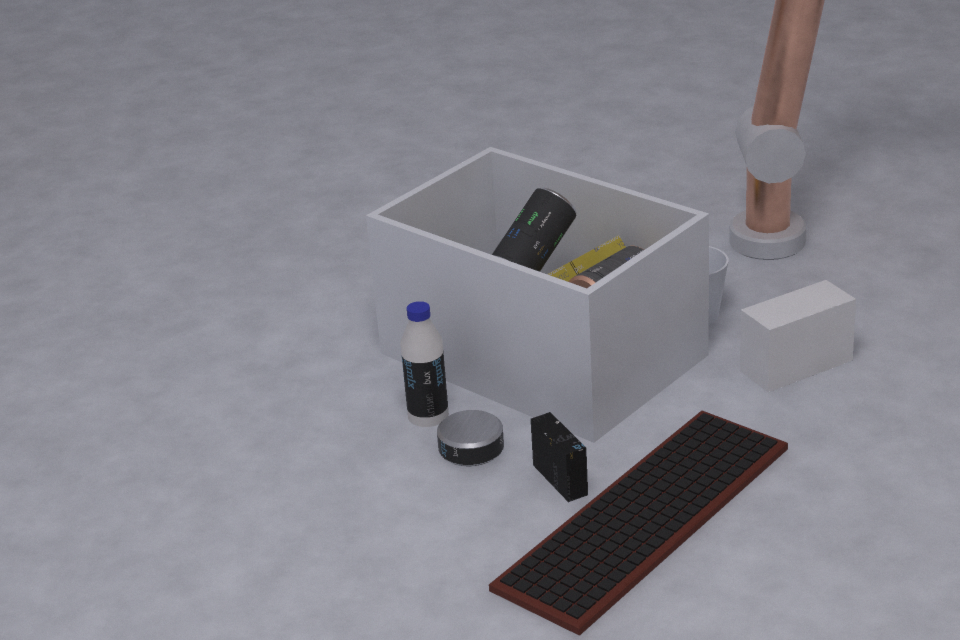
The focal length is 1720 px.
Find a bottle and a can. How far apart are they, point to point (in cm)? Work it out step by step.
Bottle: at (423, 368), depth: about 222.1 cm
Can: at (470, 438), depth: about 217.6 cm
Gap across the image: about 10.7 cm
Depth gap = 222.1 - 217.6 = 4.5 cm
Straight-line distance = sqrt(gap across the image^2 + depth gap^2) = sqrt(10.7^2 + 4.5^2) = 11.6 cm
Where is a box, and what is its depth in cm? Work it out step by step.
Pixel: (559, 456)
Edges: (531, 426), (587, 486)
Size in the image = sqrt((587 - 531)^2 + (486 - 426)^2) = 82 px
Actual size: about 10.4 cm
Distance = focal length * actual size / size in the image = 1720 * 10.4 / 82 = 218.1 cm
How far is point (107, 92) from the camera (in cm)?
333.3
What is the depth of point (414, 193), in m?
2.371
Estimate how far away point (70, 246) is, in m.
2.781
